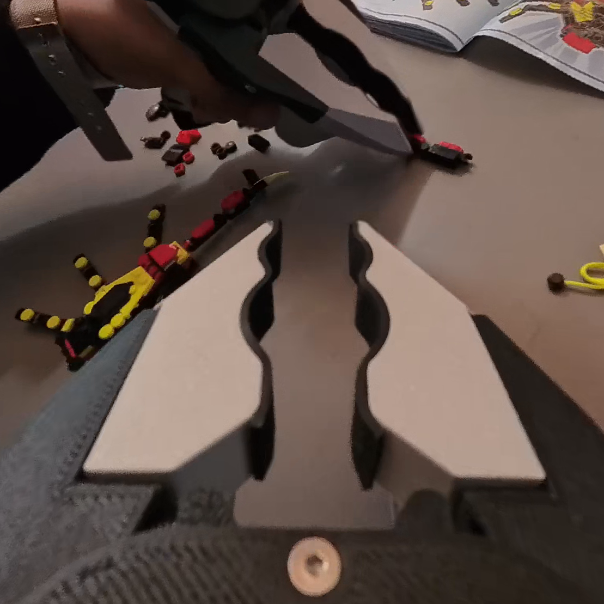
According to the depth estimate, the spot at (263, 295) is 10 centimetres from the camera.
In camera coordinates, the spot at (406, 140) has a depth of 23 centimetres.
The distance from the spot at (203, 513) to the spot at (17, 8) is 27 centimetres.
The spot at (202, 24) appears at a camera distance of 18 centimetres.
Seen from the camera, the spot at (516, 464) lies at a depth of 7 centimetres.
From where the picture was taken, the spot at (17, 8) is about 22 centimetres away.
